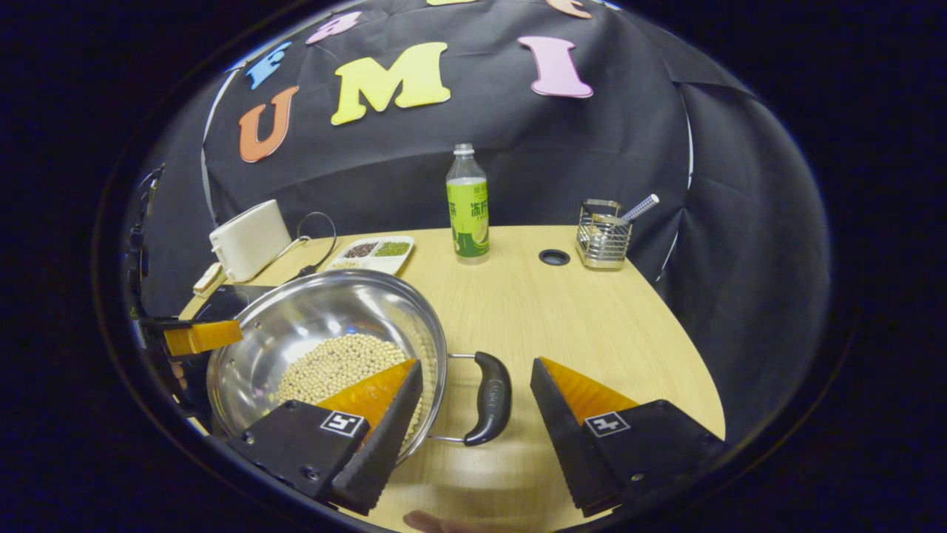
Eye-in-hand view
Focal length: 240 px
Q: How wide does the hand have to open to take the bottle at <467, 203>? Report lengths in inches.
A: The bottle at <467, 203> is roughly 2.4 inches across.
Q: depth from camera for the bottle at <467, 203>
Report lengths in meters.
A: The depth of the bottle at <467, 203> is 0.337 meters.
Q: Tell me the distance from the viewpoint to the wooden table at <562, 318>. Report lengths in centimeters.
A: From the lens, the wooden table at <562, 318> is about 27.2 centimeters away.
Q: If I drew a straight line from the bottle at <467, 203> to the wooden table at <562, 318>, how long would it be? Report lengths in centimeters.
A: The distance from the bottle at <467, 203> to the wooden table at <562, 318> is 22.3 centimeters.
